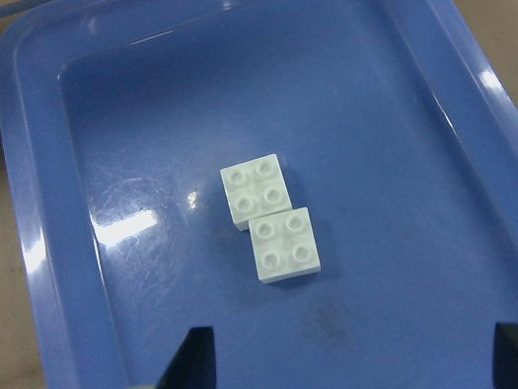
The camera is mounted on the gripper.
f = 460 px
lateral offset of the white block at [283, 243] from the gripper fingers?
=> Just about 3.1 centimeters left.
Where is the white block at [283, 243] vertically relative to where my hand is pointing, in the wrist camera image?
=> I'd say 0.6 centimeters up.
